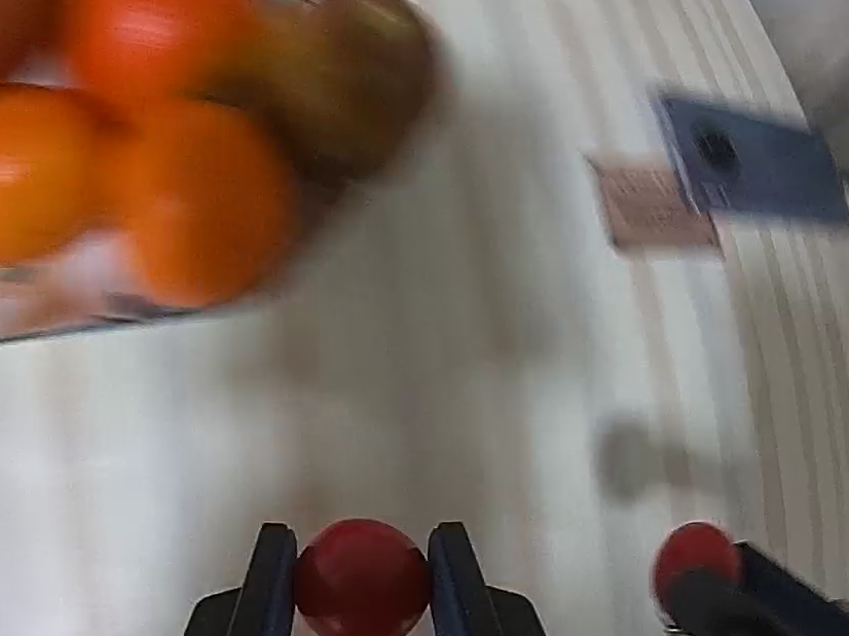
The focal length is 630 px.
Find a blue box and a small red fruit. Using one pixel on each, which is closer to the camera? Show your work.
Blue box: at (754, 161), depth: about 30.9 cm
Small red fruit: at (361, 598), depth: about 11.4 cm
Depths: 11.4 < 30.9
Closer: small red fruit
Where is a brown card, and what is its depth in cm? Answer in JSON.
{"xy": [657, 208], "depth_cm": 28.9}
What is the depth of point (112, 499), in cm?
21.7
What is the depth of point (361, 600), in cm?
11.4
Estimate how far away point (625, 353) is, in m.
0.27
